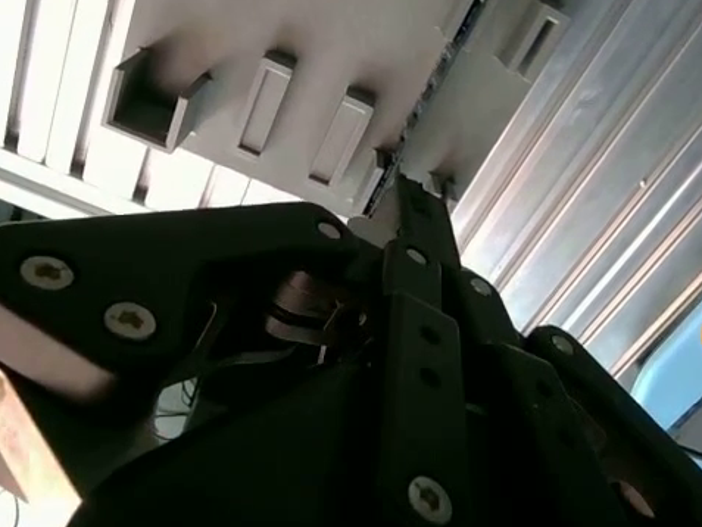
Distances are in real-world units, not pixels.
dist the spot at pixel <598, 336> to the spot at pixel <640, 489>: 33.6 centimetres.
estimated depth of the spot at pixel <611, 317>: 40.3 centimetres.
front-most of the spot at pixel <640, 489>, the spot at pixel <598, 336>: The spot at pixel <640, 489>.
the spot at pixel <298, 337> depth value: 11.3 centimetres.
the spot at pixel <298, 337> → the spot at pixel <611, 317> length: 34.9 centimetres.
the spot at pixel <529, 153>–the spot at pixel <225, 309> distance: 27.8 centimetres.
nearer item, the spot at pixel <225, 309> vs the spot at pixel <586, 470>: The spot at pixel <586, 470>.
